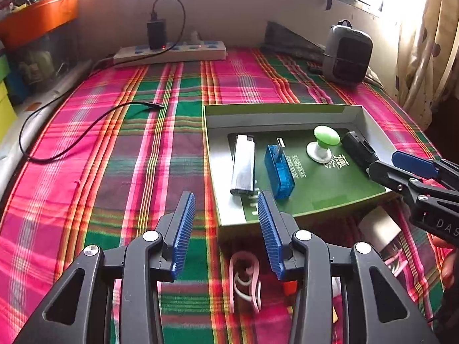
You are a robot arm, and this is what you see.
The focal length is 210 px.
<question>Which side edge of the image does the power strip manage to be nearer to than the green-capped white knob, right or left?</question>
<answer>Left.</answer>
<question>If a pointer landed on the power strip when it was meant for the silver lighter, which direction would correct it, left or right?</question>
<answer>Right.</answer>
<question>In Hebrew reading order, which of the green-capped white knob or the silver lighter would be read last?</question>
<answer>The silver lighter.</answer>
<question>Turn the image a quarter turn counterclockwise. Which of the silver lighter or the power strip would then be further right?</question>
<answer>The silver lighter.</answer>
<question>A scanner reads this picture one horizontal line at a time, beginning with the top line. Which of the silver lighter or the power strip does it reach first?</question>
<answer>The power strip.</answer>
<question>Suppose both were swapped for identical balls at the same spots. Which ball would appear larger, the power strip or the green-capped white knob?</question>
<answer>The green-capped white knob.</answer>
